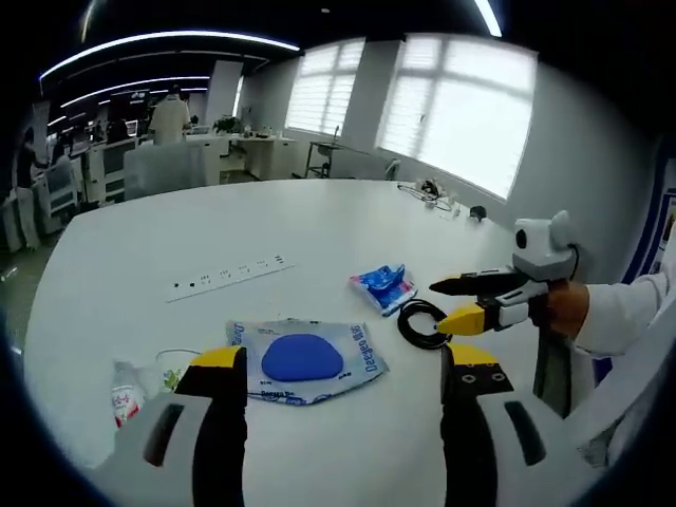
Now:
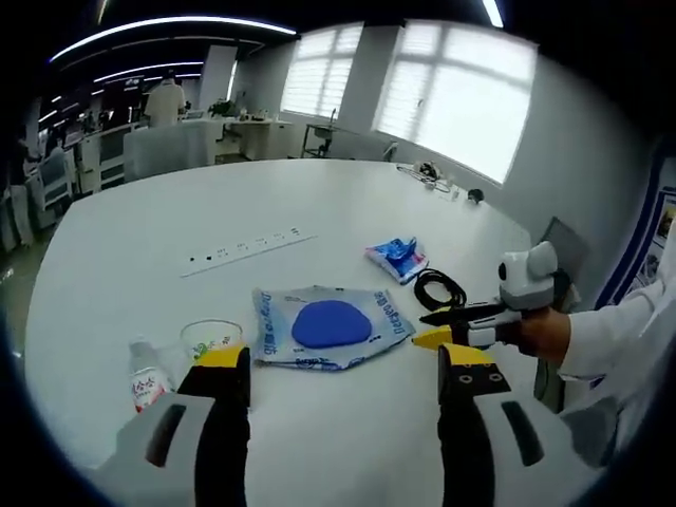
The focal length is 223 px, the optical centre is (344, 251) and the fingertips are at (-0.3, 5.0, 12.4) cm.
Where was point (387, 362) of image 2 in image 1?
[357, 399]
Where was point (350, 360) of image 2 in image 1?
[315, 396]
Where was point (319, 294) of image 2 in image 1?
[293, 327]
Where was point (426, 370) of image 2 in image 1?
[398, 408]
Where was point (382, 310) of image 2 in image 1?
[358, 345]
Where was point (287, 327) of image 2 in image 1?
[257, 360]
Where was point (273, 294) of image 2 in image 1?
[246, 325]
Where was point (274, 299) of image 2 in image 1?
[246, 331]
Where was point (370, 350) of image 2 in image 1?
[338, 387]
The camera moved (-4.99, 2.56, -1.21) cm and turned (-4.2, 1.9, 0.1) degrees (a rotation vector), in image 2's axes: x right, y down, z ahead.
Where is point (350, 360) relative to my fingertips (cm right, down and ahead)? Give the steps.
In image 1: (315, 396)
Lens distortion: too large to triangulate
Depth by eye ~ 26.0 cm
Right of the camera ~ 0.7 cm
Down from the camera ~ 13.9 cm
From the fingertips = (right, down, depth) - fingertips = (0.7, 13.9, 26.0) - (-0.3, 5.0, 12.4) = (1.0, 8.9, 13.6) cm
If I closed now, would that point be between the fingertips? no
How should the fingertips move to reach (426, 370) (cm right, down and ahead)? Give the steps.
In image 1: (398, 408)
Lens distortion: noticeable, but triangulation still works here
Corrected for the turn = (398, 408) rotated by (4.2, -1.9, -0.1) degrees = (388, 384)
Shift in x = 388 - 426 = -38 px
Pixels from centre = 388 - 344 = 44 px
Depth = (focal length * move right - pixels from centre * move ahead) / shift = (223 * (-4.99) - 44 * (-1.21)) / (-38) = (-1112.77 - (-53.24)) / (-38) = -1059.53 / (-38) = 27.9 cm
Right of the camera ~ 12.1 cm
Down from the camera ~ 17.5 cm
From the fingertips = (right, down, depth) - fingertips = (12.1, 17.5, 27.9) - (-0.3, 5.0, 12.4) = (12.4, 12.5, 15.5) cm
If I closed now, would that point be between the fingertips? no
